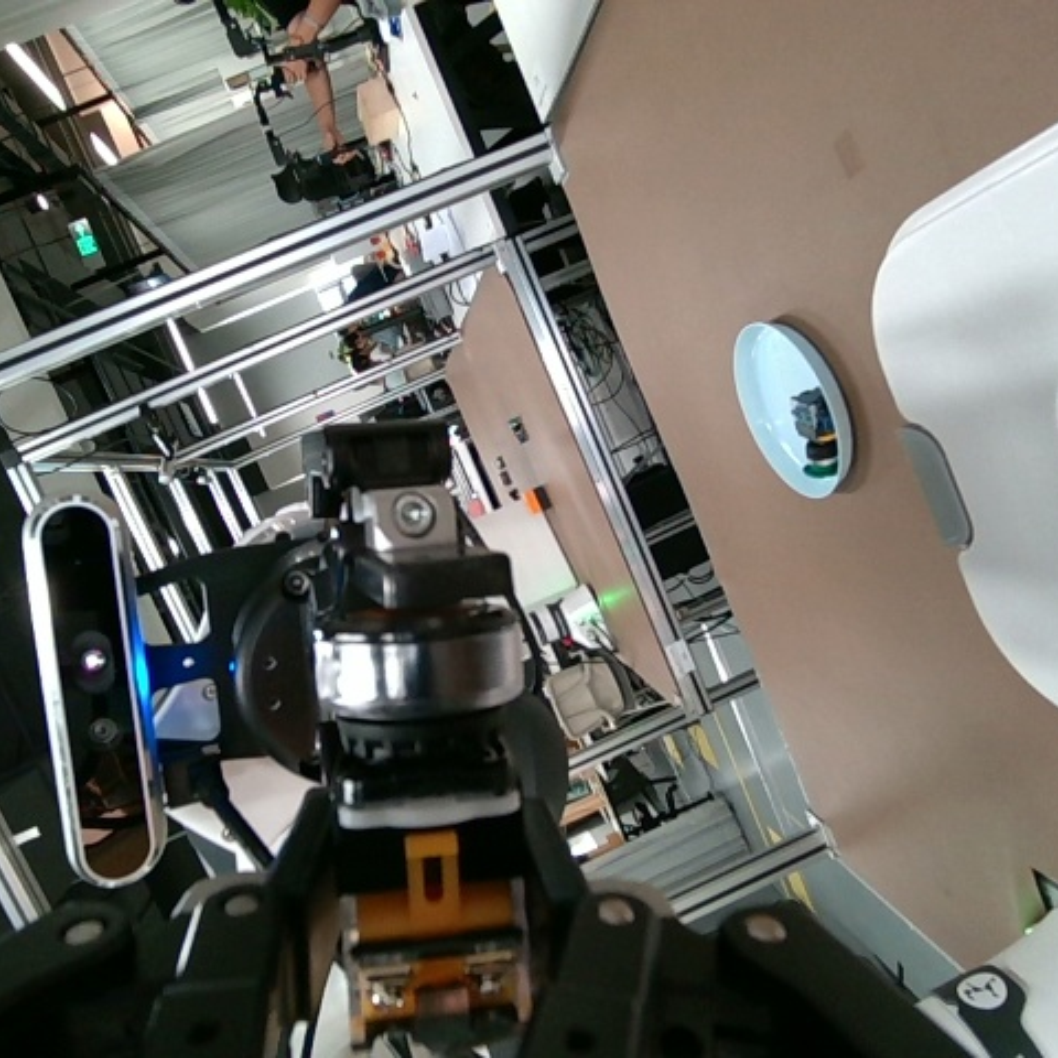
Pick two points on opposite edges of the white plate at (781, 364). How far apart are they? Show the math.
Real span ≈ 17.6 cm
Edges: (758, 323), (831, 493)
Apparent span = √((831 - 758)² + (493 - 323)²) = 185 px
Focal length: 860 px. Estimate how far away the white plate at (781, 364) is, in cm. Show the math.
Depth = focal length × real span / apparent span = 860 × 17.6 / 185 = 81.8 cm
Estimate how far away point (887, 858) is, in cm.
112.7
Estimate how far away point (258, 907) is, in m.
0.116
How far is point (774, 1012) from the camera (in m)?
0.097
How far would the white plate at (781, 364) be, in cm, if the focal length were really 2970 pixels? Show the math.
Depth = focal length × real span / apparent span = 2970 × 17.6 / 185 = 282.6 cm
